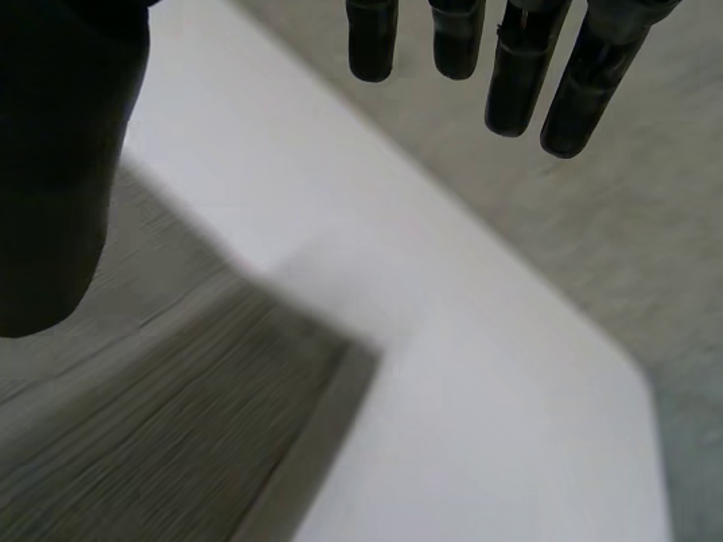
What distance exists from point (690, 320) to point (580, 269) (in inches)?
4.87

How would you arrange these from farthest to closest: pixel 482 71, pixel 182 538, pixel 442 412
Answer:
pixel 482 71 > pixel 442 412 > pixel 182 538

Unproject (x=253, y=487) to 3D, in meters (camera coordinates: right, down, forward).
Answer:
(-0.050, 0.101, 0.245)

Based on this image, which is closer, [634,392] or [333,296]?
[333,296]

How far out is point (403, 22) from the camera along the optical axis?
1.845 feet

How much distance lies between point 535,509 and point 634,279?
1.096 feet

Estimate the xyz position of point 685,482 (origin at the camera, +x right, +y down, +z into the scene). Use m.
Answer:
(0.396, 0.258, 0.651)

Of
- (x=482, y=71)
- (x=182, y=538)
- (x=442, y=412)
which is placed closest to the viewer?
(x=182, y=538)

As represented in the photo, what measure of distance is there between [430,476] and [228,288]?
162 millimetres

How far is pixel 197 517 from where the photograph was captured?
22.2 cm

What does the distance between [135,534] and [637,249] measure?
1.772 ft

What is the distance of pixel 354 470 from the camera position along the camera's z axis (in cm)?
28.1

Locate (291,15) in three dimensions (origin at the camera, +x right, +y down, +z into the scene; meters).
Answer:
(-0.081, -0.295, 0.605)

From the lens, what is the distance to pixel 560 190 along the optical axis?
571mm

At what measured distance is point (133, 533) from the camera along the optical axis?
204 millimetres

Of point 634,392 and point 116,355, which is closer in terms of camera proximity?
point 116,355

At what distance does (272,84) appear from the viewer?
54.0cm

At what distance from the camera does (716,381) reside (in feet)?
1.93

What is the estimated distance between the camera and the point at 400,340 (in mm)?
381

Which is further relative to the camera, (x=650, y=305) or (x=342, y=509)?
(x=650, y=305)

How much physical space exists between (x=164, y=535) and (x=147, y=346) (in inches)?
3.57

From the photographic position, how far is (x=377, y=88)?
0.60 metres

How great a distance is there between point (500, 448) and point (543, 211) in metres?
0.31
